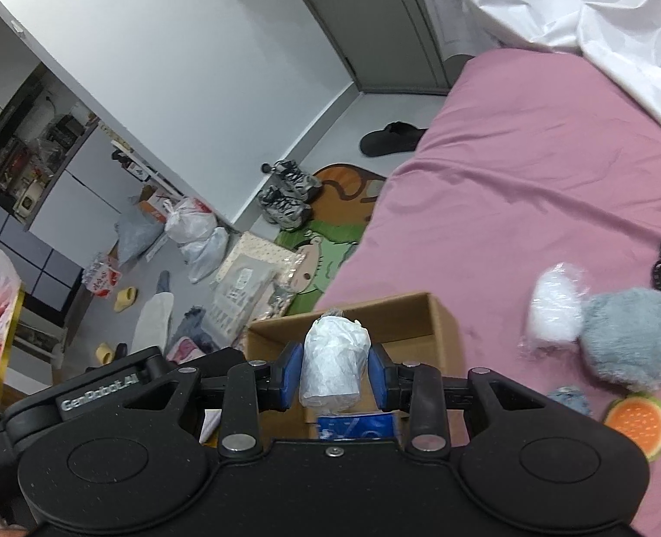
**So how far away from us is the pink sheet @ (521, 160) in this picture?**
Around 30.1 cm.

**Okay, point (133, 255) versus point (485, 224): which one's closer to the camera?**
Point (485, 224).

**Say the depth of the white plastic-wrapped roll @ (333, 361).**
Around 12.5 cm.

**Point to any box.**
(413, 315)

